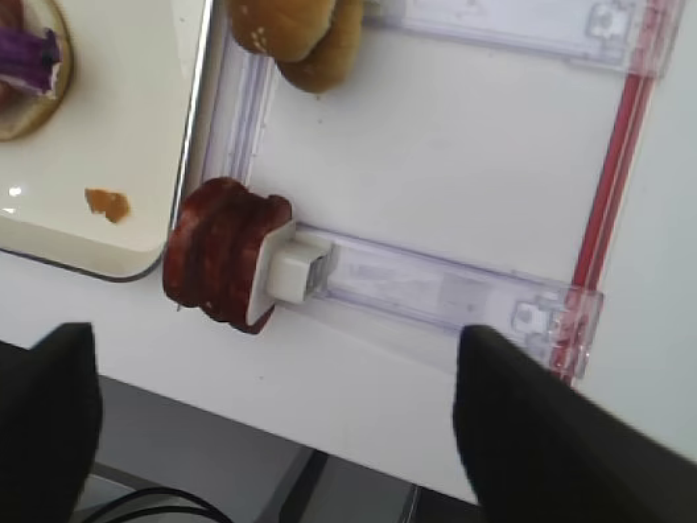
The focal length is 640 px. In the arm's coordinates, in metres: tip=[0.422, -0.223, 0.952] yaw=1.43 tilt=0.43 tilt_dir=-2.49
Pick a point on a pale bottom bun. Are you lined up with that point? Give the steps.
Pale bottom bun: pixel (27, 114)
Going straight down, the gripper lands at: (402, 235)
Error right in the picture ≈ -0.187 m
Error up in the picture ≈ 0.057 m
Picture right, in the arm's axes = (cos(yaw), sin(yaw)) = (cos(1.43), sin(1.43)) = (0.140, 0.990)
Picture up, in the arm's axes = (-sin(yaw), cos(yaw)) = (-0.990, 0.140)
Move = error right × picture right + error up × picture up = -0.187 × (0.140, 0.990) + 0.057 × (-0.990, 0.140) = (-0.083, -0.177) m
Goal = tip + move = (0.422, -0.223) + (-0.083, -0.177) = (0.339, -0.400) m
Length of the move = √((-0.083)² + (-0.177)²) = 0.195 m
Lined up (within 0.02 m)? 0.195 ≥ 0.02, so no
